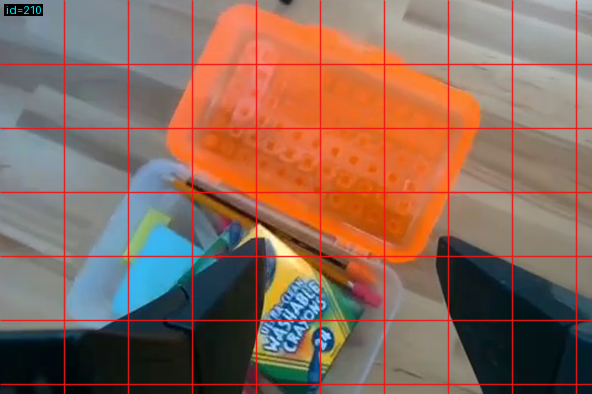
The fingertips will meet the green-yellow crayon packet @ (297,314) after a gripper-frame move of 3 cm to the left, 11 cm down and 10 cm forward.
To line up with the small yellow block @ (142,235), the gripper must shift left.
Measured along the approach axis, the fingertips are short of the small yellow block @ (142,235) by 17 cm.
